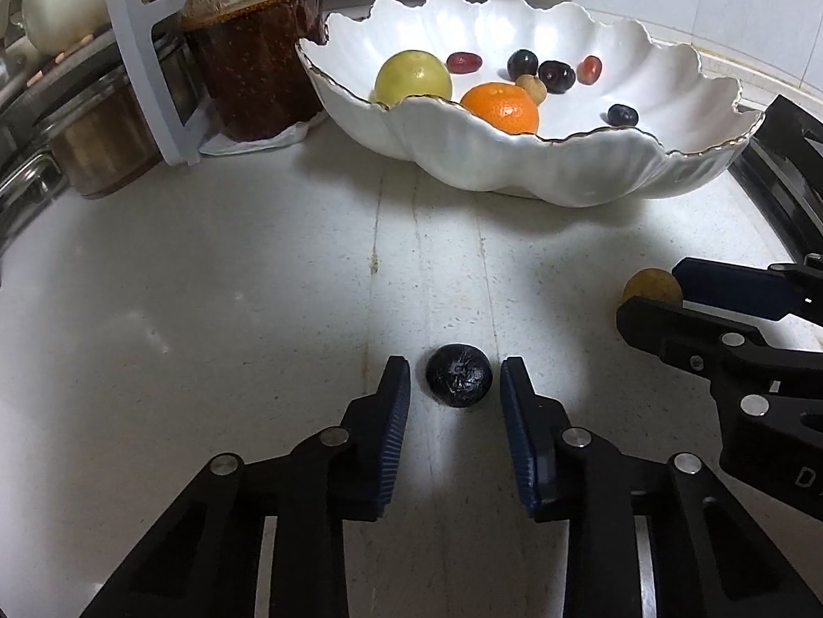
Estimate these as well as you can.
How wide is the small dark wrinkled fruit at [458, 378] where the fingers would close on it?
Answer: Approximately 2.3 centimetres.
